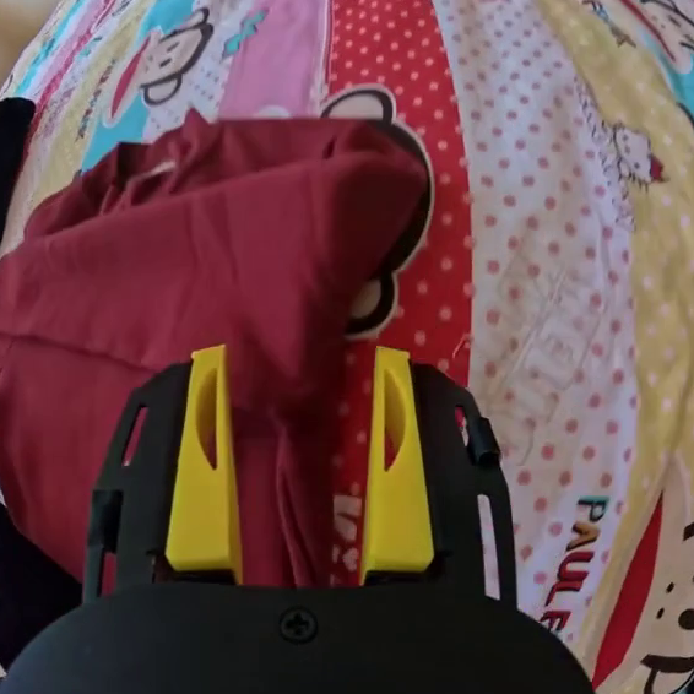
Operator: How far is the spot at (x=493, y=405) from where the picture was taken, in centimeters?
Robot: The camera is 19.0 cm from the spot at (x=493, y=405).
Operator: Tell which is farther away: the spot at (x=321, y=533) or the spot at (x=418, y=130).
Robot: The farther one is the spot at (x=418, y=130).
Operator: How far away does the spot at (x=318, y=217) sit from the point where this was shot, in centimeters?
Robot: Somewhere near 17.7 cm.
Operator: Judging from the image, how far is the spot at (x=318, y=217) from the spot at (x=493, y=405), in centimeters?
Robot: Somewhere around 14.3 cm.
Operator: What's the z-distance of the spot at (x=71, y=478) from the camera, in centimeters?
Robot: Its depth is about 24.1 cm.
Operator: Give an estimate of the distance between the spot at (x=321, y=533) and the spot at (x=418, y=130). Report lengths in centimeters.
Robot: My estimate is 28.3 cm.
